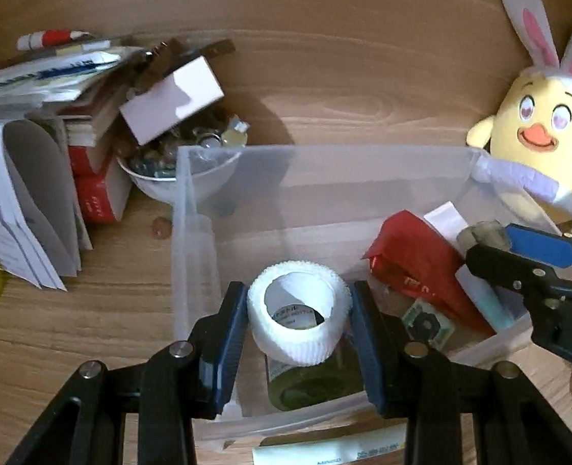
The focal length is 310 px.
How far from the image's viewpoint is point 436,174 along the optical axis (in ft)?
0.81

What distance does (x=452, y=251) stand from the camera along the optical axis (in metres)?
0.22

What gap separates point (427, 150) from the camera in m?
0.22

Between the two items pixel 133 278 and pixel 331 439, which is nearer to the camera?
pixel 331 439

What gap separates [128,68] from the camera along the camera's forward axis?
7.47 inches

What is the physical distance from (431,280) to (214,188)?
0.16 metres

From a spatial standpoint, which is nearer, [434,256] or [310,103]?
[434,256]

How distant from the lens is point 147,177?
204mm

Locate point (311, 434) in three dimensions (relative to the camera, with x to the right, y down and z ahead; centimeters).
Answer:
(1.2, 10.9, 14.3)

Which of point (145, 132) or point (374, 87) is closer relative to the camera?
point (145, 132)

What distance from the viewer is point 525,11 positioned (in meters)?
0.19

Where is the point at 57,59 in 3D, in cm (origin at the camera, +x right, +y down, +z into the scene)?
(-14.7, -10.5, 13.5)

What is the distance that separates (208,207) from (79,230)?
10.4 centimetres

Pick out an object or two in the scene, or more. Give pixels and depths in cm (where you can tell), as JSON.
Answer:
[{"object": "clear plastic bin", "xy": [189, 208]}, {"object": "green bottle", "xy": [301, 384], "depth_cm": 11.4}, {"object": "white box", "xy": [171, 99], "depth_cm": 19.2}, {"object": "white tape roll", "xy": [300, 319]}]

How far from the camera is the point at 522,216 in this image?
7.94 inches

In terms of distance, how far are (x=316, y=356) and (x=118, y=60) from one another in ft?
0.61

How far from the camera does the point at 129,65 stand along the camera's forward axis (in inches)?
7.44

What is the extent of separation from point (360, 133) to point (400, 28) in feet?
0.41
